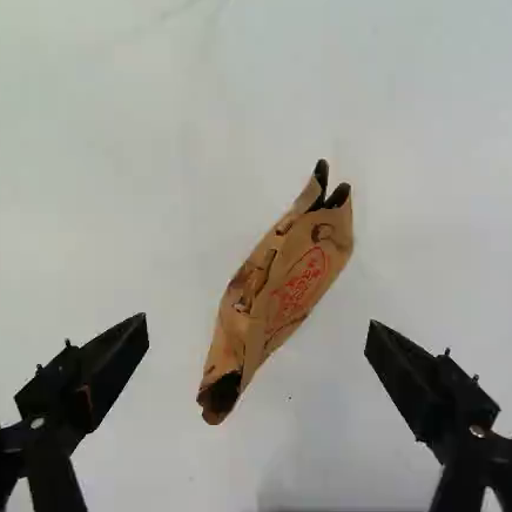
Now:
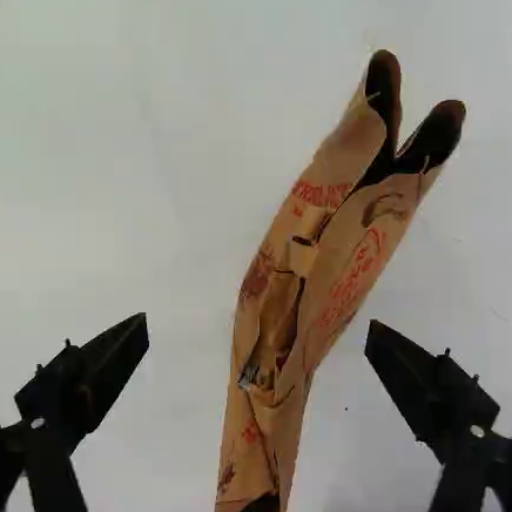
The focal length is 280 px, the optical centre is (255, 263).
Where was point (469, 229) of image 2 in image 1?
[387, 270]
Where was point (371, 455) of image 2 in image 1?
[304, 439]
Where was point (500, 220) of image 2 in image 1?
[407, 267]
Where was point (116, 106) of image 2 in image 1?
[164, 144]
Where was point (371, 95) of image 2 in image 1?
[316, 174]
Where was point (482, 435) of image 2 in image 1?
on the gripper
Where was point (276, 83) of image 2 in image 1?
[276, 154]
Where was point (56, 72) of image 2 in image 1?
[126, 113]
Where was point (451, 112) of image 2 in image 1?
[345, 187]
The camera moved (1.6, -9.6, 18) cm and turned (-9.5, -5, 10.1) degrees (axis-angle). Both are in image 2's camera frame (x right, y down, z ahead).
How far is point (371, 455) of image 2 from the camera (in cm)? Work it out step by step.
Same point in image 1: (304, 439)
Lens distortion: small
Corrected for the turn = (304, 439) rotated by (9.5, 5, -10.1) degrees = (349, 371)
Shift in y = 371 - 455 = -84 px
Pixels from centre = 371 - 263 = 108 px
Depth = (focal length * move down - pixels from centre * move ahead) / shift = (280 * (-9.6) - 108 * 18) / (-84) = (-2688 - 1944) / (-84) = -4632 / (-84) = 55.1 cm
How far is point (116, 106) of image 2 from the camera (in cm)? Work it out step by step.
Same point in image 1: (164, 144)
Lens distortion: small
Corrected for the turn = (164, 144) rotated by (9.5, 5, -10.1) degrees = (159, 107)
Shift in x = 159 - 116 = 43 px
Pixels from centre = 159 - 255 = -96 px
Depth = (focal length * move right - pixels from centre * move ahead) / shift = (280 * 1.6 - (-96) * 18) / 43 = (448 - (-1728)) / 43 = 2176 / 43 = 50.6 cm
